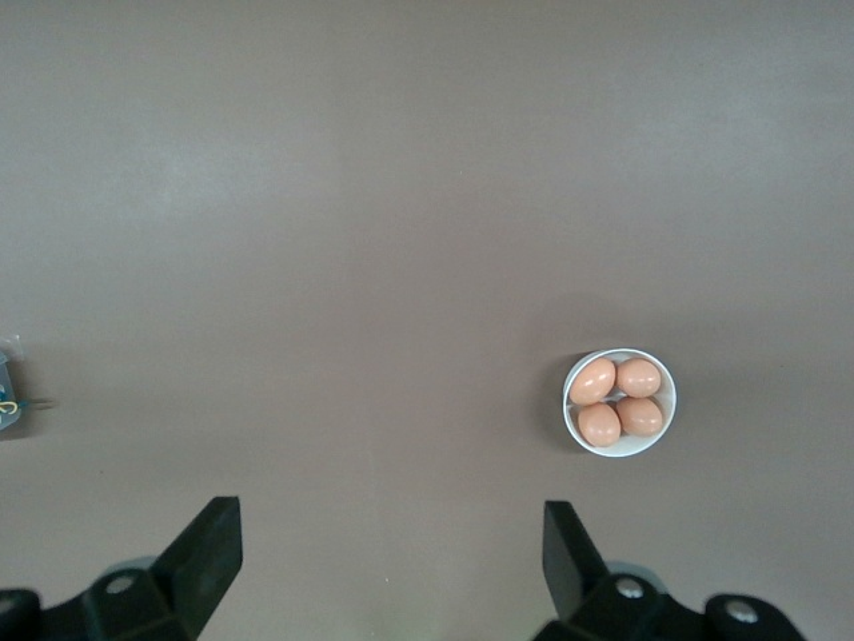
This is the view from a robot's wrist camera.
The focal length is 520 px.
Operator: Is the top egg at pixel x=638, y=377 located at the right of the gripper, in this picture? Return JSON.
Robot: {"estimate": true}
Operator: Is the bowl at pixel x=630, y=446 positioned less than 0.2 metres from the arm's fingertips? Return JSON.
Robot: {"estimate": false}
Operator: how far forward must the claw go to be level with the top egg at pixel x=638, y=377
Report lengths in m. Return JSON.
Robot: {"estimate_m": 0.362}
